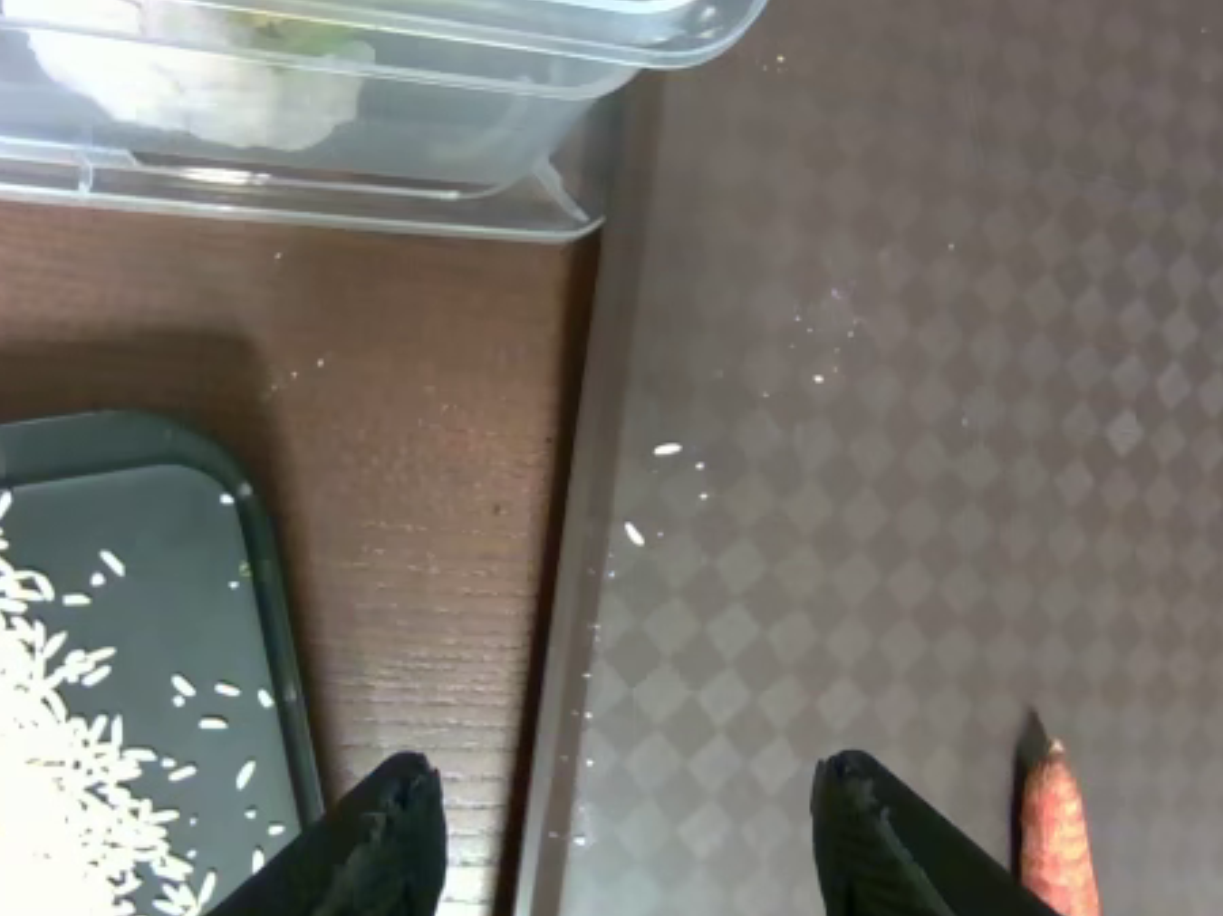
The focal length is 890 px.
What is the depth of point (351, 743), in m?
0.21
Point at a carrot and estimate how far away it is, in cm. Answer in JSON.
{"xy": [1058, 873], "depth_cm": 24.6}
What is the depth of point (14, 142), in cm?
18.6
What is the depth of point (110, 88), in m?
0.17
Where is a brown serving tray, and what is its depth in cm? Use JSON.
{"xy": [1028, 335], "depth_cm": 26.3}
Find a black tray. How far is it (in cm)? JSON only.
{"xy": [120, 485], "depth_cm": 19.1}
